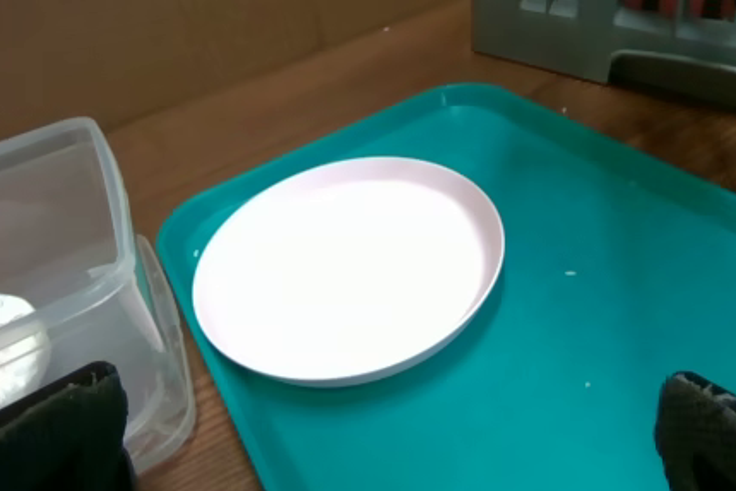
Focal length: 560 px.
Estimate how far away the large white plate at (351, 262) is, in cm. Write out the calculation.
Physical span ≈ 18.4 cm
Edge pixels: (198, 322), (500, 222)
Span in pixels = √((500 - 198)² + (322 - 222)²) = 318 px
Distance = focal length · physical span / span in pixels = 560 · 18.4 / 318 = 32.4 cm
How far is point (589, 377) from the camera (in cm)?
26.5
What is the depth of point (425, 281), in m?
0.33
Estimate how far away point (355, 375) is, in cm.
26.2
